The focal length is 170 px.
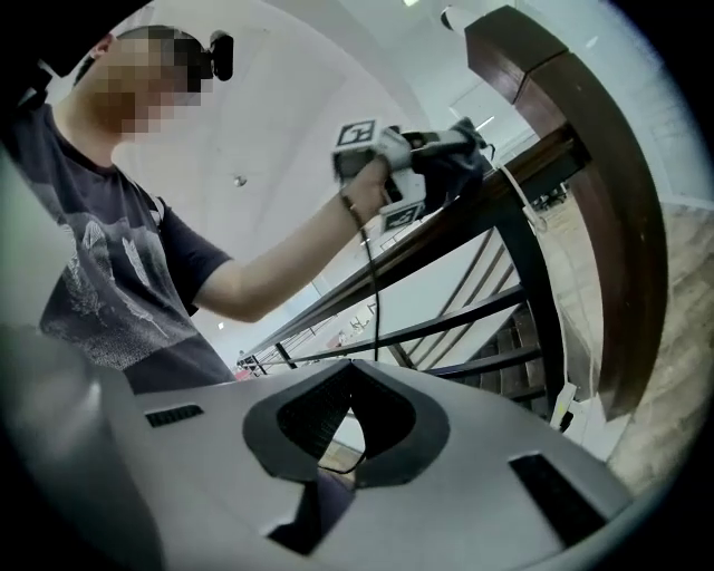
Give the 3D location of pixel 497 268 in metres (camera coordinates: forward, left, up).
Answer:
(1.323, -1.331, 0.119)

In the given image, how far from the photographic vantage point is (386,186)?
0.21m

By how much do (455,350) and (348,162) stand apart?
229.3 centimetres

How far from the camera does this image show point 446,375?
0.46 metres

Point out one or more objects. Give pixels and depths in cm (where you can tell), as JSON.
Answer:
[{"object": "cloth", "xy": [465, 166], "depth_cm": 19.0}, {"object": "rail", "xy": [442, 240]}]

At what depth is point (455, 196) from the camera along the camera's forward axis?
232 millimetres

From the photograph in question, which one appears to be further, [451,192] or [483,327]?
[483,327]

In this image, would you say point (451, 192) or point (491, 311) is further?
point (491, 311)

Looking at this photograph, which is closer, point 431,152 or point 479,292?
point 431,152

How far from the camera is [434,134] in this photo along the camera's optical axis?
176 millimetres

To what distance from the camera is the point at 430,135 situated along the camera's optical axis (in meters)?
0.18

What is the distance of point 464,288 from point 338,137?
71.32 inches

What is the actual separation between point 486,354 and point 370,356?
186.1 centimetres

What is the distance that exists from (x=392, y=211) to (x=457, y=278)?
1.71m

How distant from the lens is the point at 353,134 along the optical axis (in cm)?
19.1

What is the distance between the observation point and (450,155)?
187 mm

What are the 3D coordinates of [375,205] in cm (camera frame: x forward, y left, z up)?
(22.3, -2.7, 10.5)

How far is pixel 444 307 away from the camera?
177.0 centimetres
